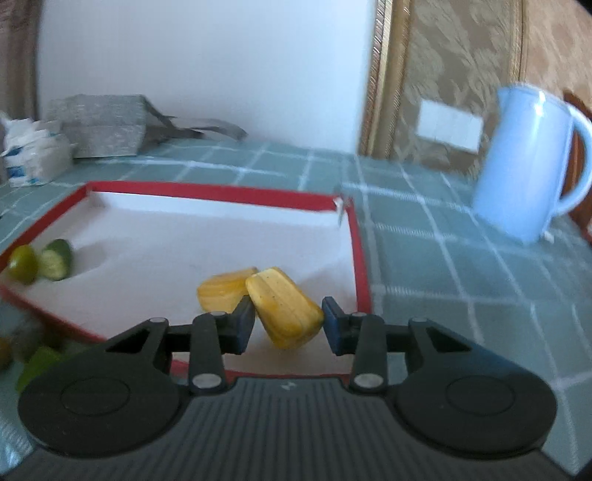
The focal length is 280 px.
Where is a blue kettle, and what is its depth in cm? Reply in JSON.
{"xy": [518, 186], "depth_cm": 29.6}
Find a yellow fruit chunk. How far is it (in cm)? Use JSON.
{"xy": [291, 318], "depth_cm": 12.2}
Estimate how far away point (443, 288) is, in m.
0.22
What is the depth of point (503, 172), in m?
0.31
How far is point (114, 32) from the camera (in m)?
0.56
